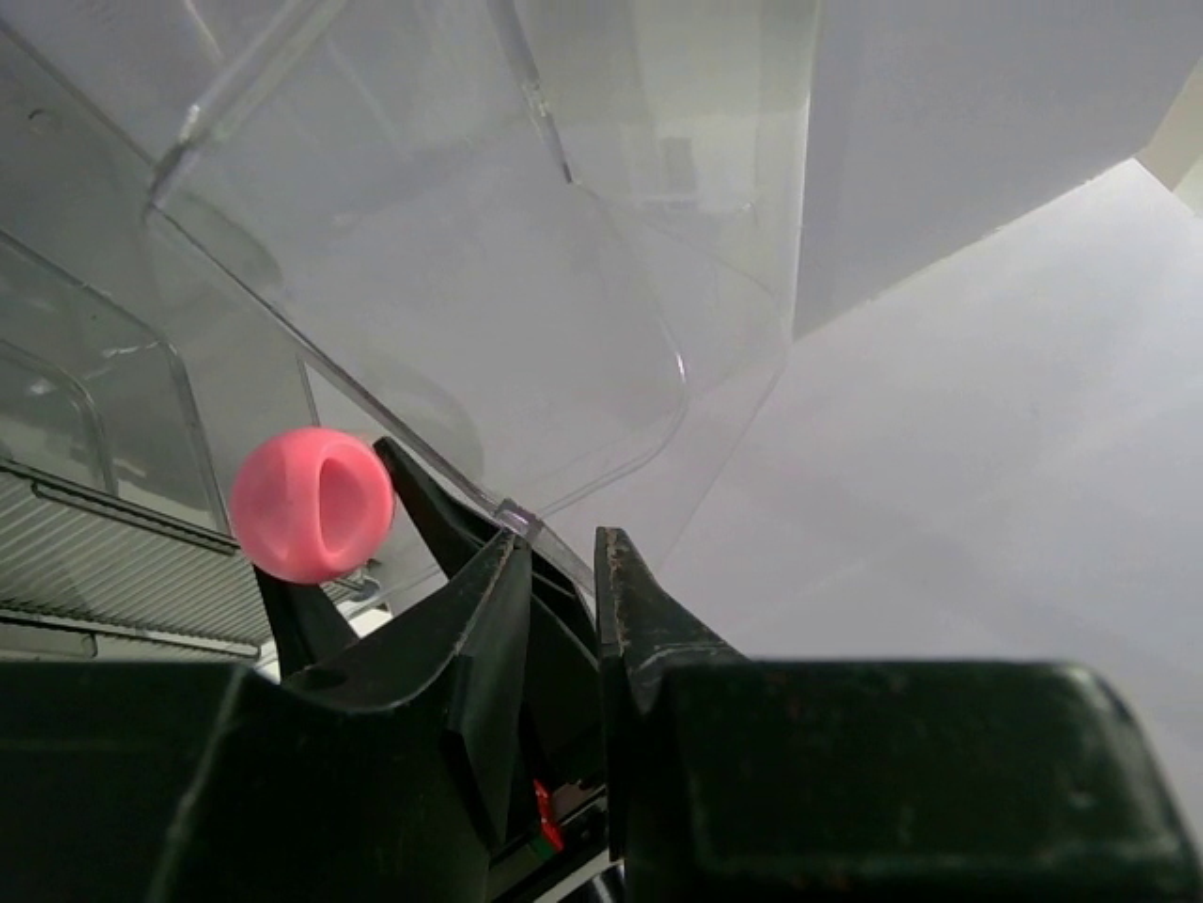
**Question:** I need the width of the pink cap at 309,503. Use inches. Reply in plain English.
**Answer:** The pink cap at 309,503 has a width of 1.7 inches.

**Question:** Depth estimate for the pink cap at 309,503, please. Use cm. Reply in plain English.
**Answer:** The pink cap at 309,503 appears at a camera distance of 19.9 centimetres.

